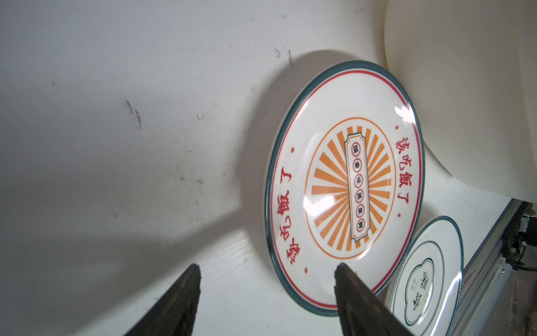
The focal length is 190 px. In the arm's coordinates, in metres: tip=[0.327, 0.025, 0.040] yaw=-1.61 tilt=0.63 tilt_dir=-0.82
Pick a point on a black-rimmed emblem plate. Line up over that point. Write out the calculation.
Black-rimmed emblem plate: pixel (424, 279)
Where the gripper would land: (243, 246)
Error right in the picture ≈ 0.242 m
Error up in the picture ≈ -0.090 m
Picture right, in the arm's axes = (cos(yaw), sin(yaw)) = (cos(-1.61), sin(-1.61)) = (-0.039, -0.999)
Picture up, in the arm's axes = (-sin(yaw), cos(yaw)) = (0.999, -0.039)
Move = error right × picture right + error up × picture up = 0.242 × (-0.039, -0.999) + (-0.090) × (0.999, -0.039) = (-0.099, -0.238) m
Target = tip + move = (0.327, 0.025) + (-0.099, -0.238) = (0.228, -0.213) m
Distance to move = √((-0.099)² + (-0.238)²) = 0.258 m
Already lined up (within 0.02 m)? 0.258 ≥ 0.02, so no
